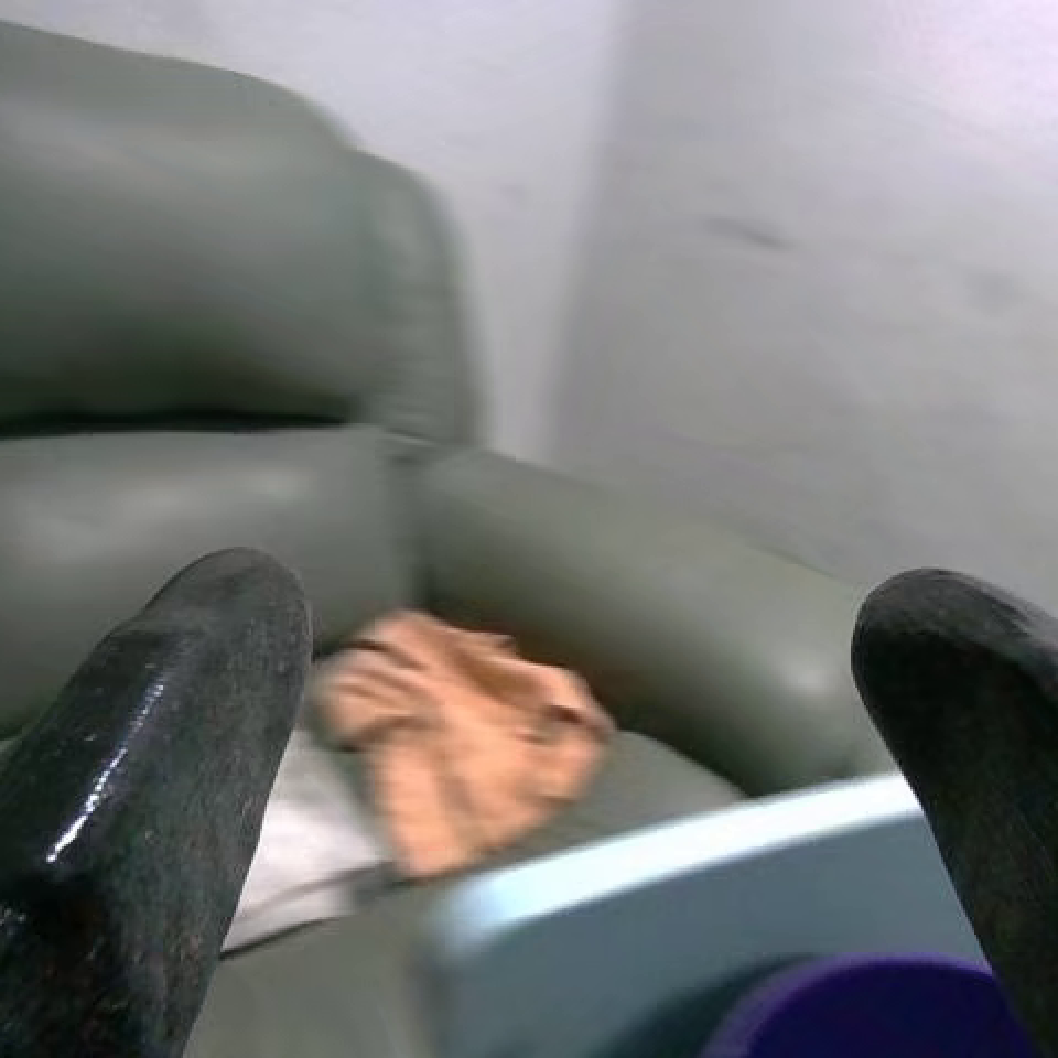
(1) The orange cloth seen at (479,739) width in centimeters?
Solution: about 19.4 centimetres
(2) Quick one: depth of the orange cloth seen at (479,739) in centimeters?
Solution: about 77.2 centimetres
